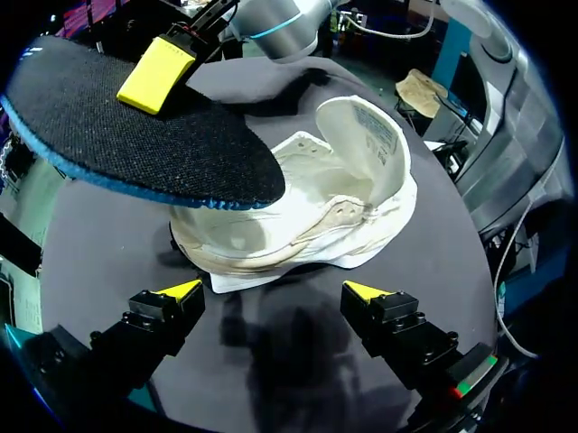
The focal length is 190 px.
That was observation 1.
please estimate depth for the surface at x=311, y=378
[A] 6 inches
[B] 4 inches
[A]
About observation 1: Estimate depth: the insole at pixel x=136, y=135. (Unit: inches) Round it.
2 inches
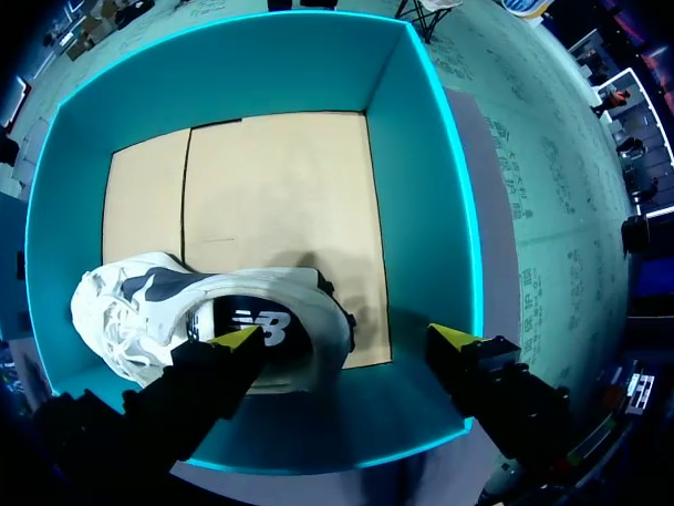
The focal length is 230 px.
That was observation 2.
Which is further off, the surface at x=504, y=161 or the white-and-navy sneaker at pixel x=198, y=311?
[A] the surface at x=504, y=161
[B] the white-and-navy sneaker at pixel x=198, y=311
[A]
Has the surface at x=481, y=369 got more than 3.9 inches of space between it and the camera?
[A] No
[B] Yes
[A]
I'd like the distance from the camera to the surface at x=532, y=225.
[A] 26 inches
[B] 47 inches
[B]
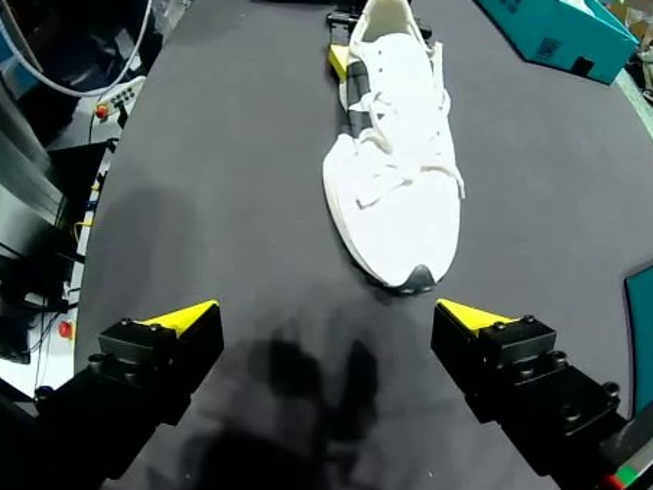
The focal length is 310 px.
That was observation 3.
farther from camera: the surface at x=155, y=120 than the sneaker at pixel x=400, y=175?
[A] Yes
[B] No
[A]
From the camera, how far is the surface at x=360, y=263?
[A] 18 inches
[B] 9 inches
[B]
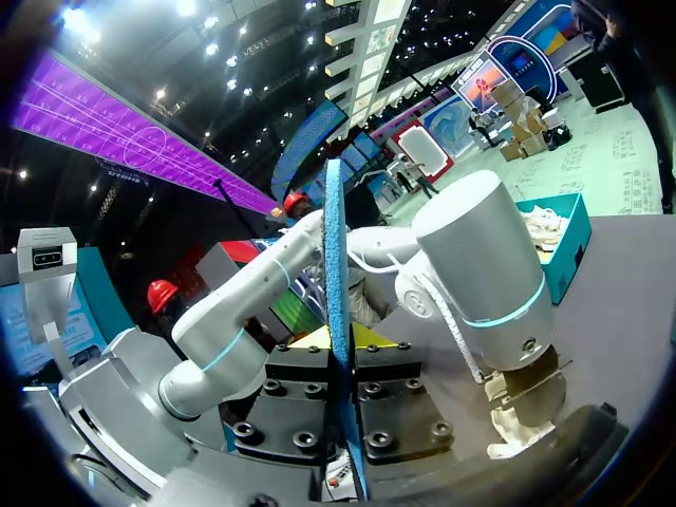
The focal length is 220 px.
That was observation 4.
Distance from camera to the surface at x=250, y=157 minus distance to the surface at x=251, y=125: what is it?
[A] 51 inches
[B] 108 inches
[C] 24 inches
[A]
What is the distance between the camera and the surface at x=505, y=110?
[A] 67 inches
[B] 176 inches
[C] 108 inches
[C]
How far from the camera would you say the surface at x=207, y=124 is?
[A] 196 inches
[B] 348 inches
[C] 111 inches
[A]
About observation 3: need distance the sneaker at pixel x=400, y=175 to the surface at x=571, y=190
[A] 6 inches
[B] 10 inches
[B]
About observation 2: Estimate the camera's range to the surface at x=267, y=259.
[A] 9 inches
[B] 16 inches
[A]
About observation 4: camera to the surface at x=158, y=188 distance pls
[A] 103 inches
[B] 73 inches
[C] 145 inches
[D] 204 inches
[D]
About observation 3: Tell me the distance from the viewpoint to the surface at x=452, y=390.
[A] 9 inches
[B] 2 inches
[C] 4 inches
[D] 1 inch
[A]
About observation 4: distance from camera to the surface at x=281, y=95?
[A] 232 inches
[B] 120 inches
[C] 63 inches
[A]
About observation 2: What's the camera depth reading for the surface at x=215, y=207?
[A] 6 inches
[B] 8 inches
[B]
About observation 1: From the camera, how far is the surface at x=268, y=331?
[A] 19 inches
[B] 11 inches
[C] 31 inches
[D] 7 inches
[D]
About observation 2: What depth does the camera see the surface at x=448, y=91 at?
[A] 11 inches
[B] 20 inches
[A]
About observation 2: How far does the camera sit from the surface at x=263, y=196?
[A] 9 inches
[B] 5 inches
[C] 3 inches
[A]
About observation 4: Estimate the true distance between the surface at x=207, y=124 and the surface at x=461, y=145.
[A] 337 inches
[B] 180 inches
[A]
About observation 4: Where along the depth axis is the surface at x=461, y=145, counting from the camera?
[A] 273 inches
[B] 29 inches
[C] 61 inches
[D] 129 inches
[A]
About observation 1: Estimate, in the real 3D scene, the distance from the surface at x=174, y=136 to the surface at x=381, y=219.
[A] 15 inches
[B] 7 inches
[B]
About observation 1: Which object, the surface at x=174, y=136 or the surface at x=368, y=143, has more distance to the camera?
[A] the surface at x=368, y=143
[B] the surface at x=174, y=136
[A]
